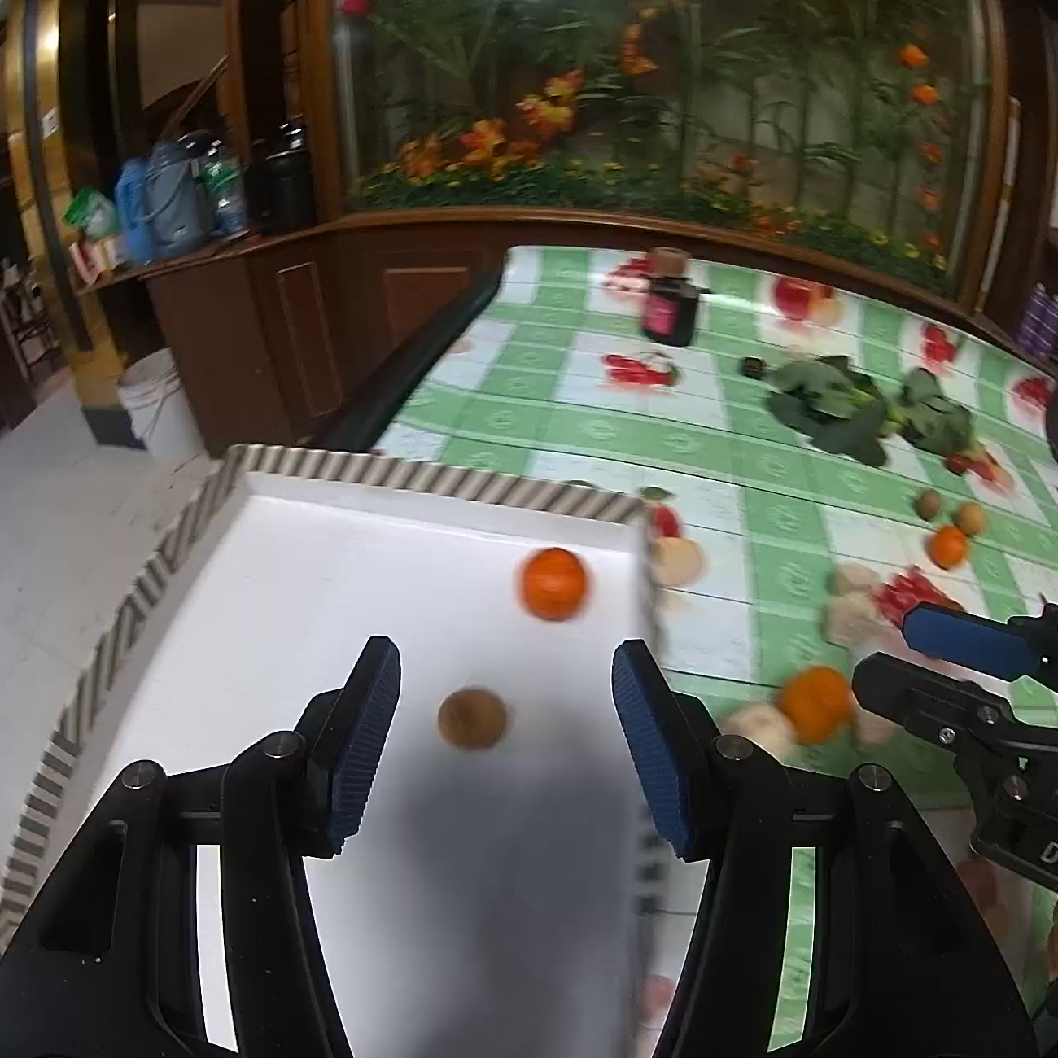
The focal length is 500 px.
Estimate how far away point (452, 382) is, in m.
0.381
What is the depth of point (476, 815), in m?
0.163
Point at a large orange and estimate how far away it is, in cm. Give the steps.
Location: (553, 578)
Edge pixels: (554, 548), (554, 620)
Size in the image = 620 - 548 = 72 px
Physical size ≈ 3.2 cm
Depth = focal length × physical size / size in the image = 500 × 3.2 / 72 = 22.2 cm
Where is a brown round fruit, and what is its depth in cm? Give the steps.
Location: (471, 714)
Edge pixels: (437, 718), (507, 718)
Size in the image = 507 - 437 = 70 px
Physical size ≈ 2.7 cm
Depth = focal length × physical size / size in the image = 500 × 2.7 / 70 = 19.3 cm
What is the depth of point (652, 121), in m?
0.866
